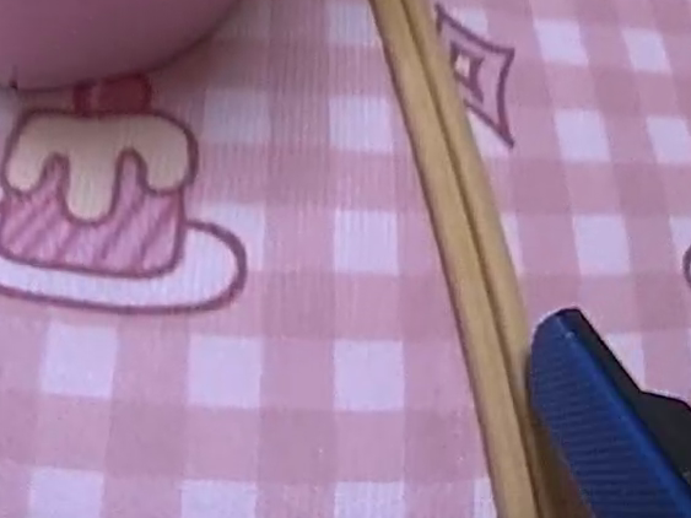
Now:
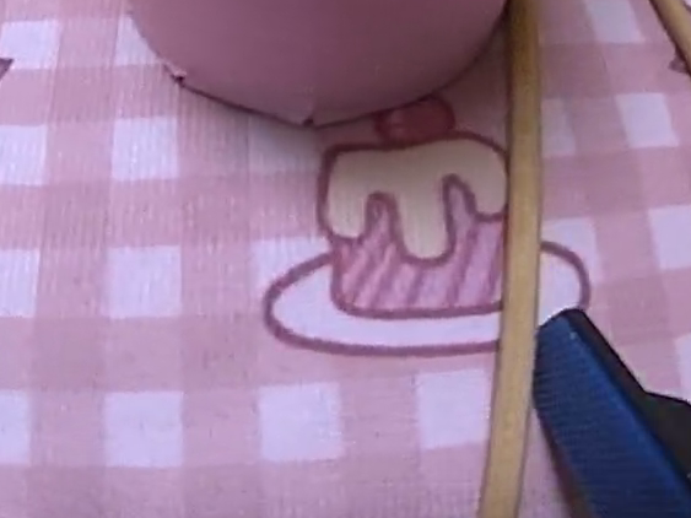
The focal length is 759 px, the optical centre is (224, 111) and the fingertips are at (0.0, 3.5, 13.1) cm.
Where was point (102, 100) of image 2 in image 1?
out of view
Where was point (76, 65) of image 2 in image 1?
out of view
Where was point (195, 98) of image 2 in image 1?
out of view
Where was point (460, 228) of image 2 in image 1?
[125, 197]
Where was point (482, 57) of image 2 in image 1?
[199, 45]
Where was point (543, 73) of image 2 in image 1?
[256, 65]
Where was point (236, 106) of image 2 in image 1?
out of view
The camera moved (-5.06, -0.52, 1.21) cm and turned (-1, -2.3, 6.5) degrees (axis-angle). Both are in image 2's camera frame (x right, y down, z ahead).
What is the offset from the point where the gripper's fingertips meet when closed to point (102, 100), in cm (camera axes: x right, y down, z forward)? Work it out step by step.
Match in image 1: out of view, so can't triangulate
Estimated depth ≈ 13.9 cm
Right of the camera = (x - centre x) × depth / focal length = (102 - 224) × 13.9 / 759 = -2.2 cm
Down from the camera = (y - centre y) × depth / focal length = (100 - 111) × 13.9 / 759 = -0.2 cm
Offset = (right, down, depth) - fingertips = (-2.2, -0.2, 13.9) - (0.0, 3.5, 13.1) = (-2.2, -3.7, 0.8) cm
Between the fingers? no
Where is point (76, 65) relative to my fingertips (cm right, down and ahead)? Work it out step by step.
Match in image 1: out of view, so can't triangulate
Estimated depth ≈ 14.3 cm
Right of the camera = (x - centre x) × depth / focal length = (76 - 224) × 14.3 / 759 = -2.8 cm
Down from the camera = (y - centre y) × depth / focal length = (65 - 111) × 14.3 / 759 = -0.9 cm
Offset = (right, down, depth) - fingertips = (-2.8, -0.9, 14.3) - (0.0, 3.5, 13.1) = (-2.8, -4.4, 1.2) cm
Between the fingers? no
